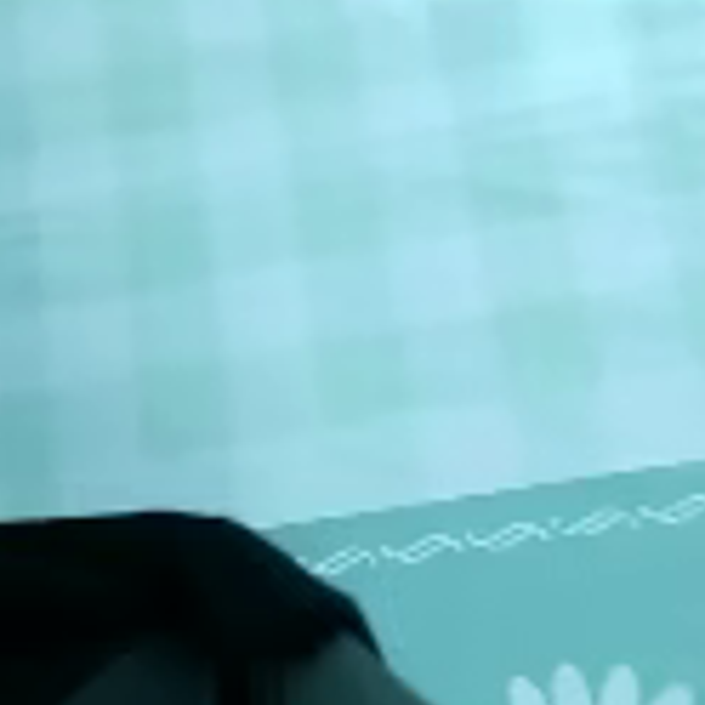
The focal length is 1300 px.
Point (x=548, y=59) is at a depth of 62.7 cm.
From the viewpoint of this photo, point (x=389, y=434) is 57.7 cm away.
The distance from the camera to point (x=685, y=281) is 59.1 cm.
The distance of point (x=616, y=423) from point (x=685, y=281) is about 7.2 cm.
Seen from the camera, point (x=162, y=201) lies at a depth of 61.8 cm.
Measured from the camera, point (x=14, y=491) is 57.7 cm away.
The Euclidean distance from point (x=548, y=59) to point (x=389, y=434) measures 19.7 cm.
